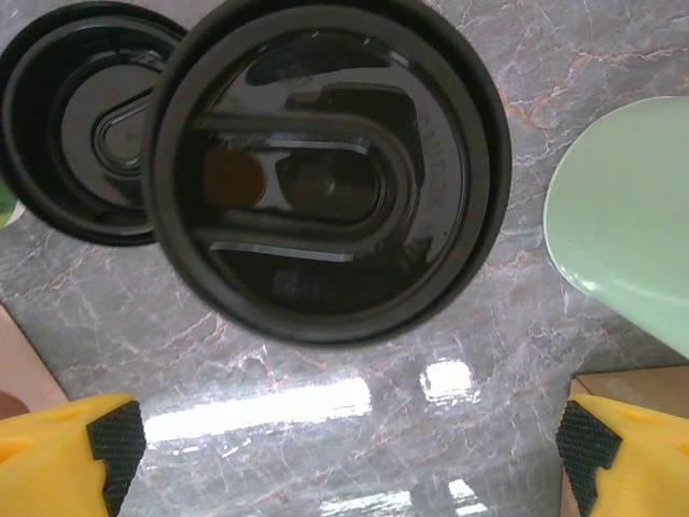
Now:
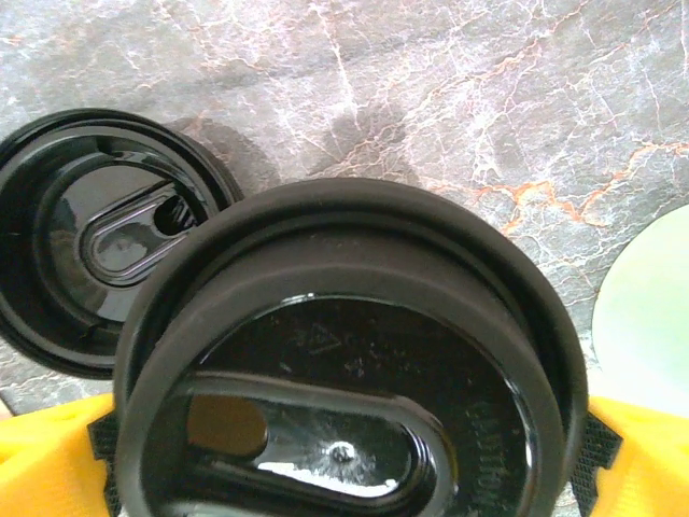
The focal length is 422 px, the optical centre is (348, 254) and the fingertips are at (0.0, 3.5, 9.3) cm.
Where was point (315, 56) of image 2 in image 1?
out of view
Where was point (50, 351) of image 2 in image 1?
[72, 221]
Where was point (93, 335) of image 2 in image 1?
[105, 217]
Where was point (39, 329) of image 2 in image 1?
[61, 204]
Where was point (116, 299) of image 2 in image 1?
[125, 187]
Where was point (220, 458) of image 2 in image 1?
[230, 209]
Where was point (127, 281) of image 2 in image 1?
[133, 171]
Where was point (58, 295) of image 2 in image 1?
[72, 183]
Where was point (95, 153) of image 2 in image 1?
[106, 52]
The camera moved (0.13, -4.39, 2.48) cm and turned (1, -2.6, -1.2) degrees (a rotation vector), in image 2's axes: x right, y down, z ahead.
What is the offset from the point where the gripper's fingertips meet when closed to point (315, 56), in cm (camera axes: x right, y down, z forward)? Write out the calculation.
In image 1: out of view, so can't triangulate
Depth ≈ 16.3 cm
Right of the camera = (x − centre x) × depth ÷ focal length = (315 − 348) × 16.3 ÷ 422 = -1.3 cm
Down from the camera = (y − centre y) × depth ÷ focal length = (56 − 254) × 16.3 ÷ 422 = -7.6 cm
From the fingertips = (right, down, depth) − fingertips = (-1.3, -7.6, 16.3) − (0.0, 3.5, 9.3) = (-1.3, -11.1, 7.0) cm
Between the fingers? no
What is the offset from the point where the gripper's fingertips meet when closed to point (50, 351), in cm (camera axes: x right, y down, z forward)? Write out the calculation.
In image 1: (72, 221)
Lens distortion: small
Corrected for the turn = (72, 221) rotated by (-1, 2.6, 1.2) degrees = (100, 224)
Disparity in y = 224 − 351 = -127 px
Pixels from centre = 224 − 254 = -30 px
Depth = (focal length × move down − pixels from centre × move ahead) ÷ disparity = (422 × (-4.39) − (-30) × 2.48) ÷ (-127) = (-1852.58 − (-74.4)) ÷ (-127) = -1778.18 ÷ (-127) = 14.0 cm
Right of the camera = (x − centre x) × depth ÷ focal length = (50 − 348) × 14.0 ÷ 422 = -9.9 cm
Down from the camera = (y − centre y) × depth ÷ focal length = (351 − 254) × 14.0 ÷ 422 = 3.2 cm
From the fingertips = (right, down, depth) − fingertips = (-9.9, 3.2, 14.0) − (0.0, 3.5, 9.3) = (-9.9, -0.3, 4.7) cm
Between the fingers? no
